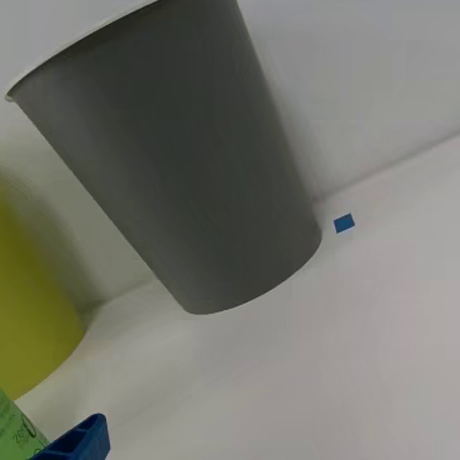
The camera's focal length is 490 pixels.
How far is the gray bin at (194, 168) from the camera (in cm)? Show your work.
Physical span ≈ 22.8 cm
Edge pixels: (108, 21), (273, 286)
Apparent span = √((273 − 108)² + (286 − 21)²) = 312 px
Distance from the camera = focal length × physical span / apparent span = 490 × 22.8 / 312 = 35.8 cm
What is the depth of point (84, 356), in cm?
48.7
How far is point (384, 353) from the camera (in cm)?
28.1
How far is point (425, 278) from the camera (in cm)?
33.0
